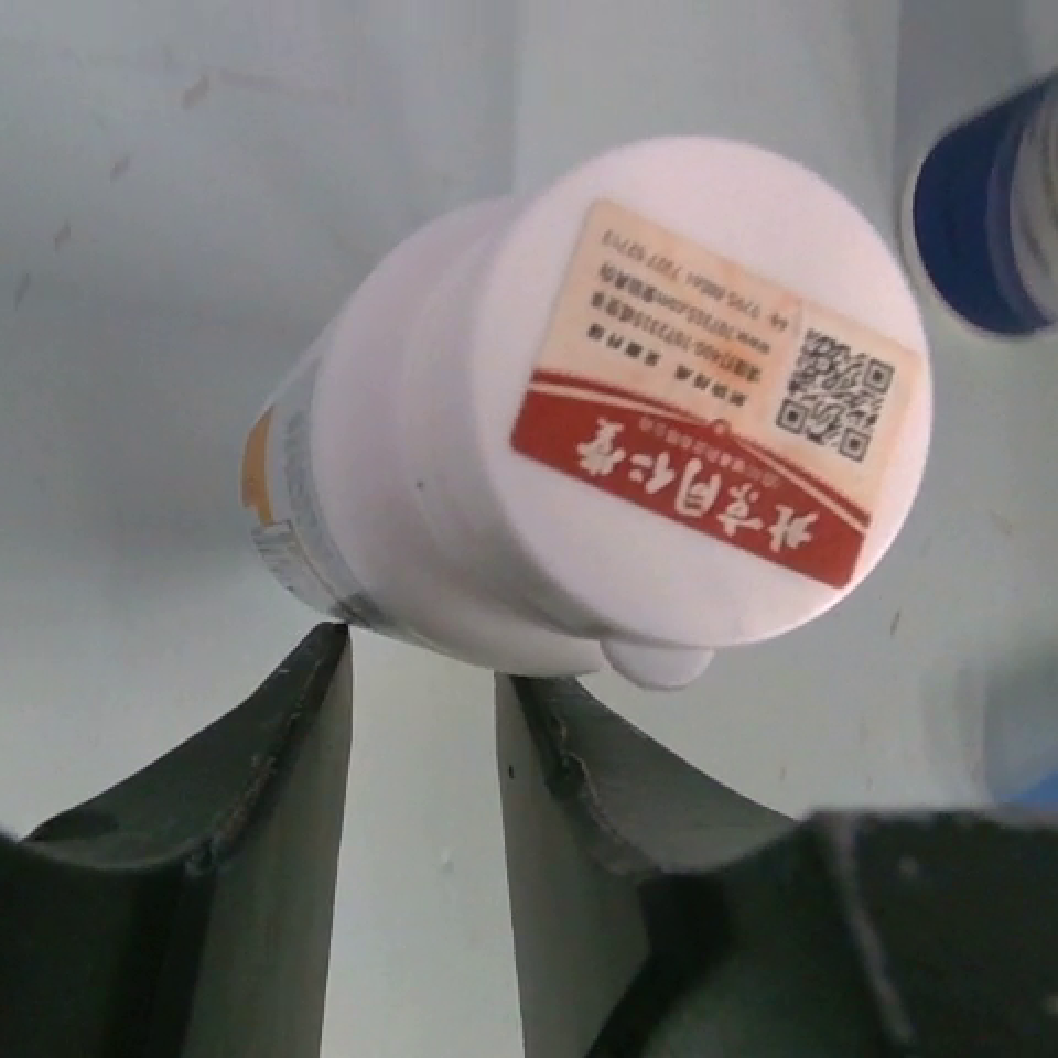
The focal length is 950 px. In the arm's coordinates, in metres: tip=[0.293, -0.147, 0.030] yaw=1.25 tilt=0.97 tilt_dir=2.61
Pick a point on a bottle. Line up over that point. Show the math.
Bottle: at (589, 439)
Spot straight below the gripper: (419, 651)
Gap right in the image ≈ -0.013 m, after correcting for the viewing angle (in raw pixels, the point is right of the landing spot)
Gap up in the image ≈ 0.019 m
Image right, in the arm's axes = (cos(yaw), sin(yaw)) = (cos(1.25), sin(1.25)) = (0.315, 0.949)
Image up, in the arm's axes = (-sin(yaw), cos(yaw)) = (-0.949, 0.315)
Move = gap right × image right + gap up × image up = -0.013 × (0.315, 0.949) + 0.019 × (-0.949, 0.315) = (-0.022, -0.006) m
Target = tip + move = (0.293, -0.147) + (-0.022, -0.006) = (0.271, -0.153) m
Distance to move = √((-0.022)² + (-0.006)²) = 0.023 m
Lined up before moving (within 0.02 m)? 0.023 ≥ 0.02, so no
